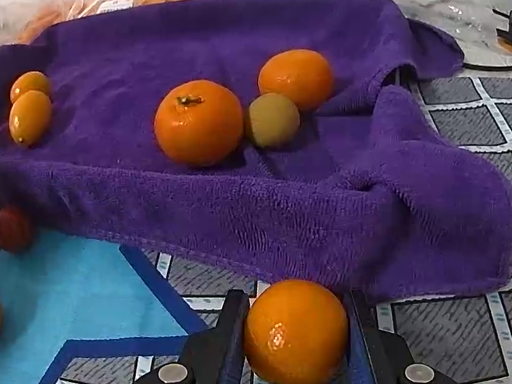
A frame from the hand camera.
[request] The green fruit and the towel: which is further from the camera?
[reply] green fruit
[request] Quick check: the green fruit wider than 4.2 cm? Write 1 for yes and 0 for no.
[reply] 0
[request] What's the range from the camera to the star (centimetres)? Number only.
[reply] 13.9
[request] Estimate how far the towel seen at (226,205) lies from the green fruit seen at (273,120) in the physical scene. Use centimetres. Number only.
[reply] 6.1
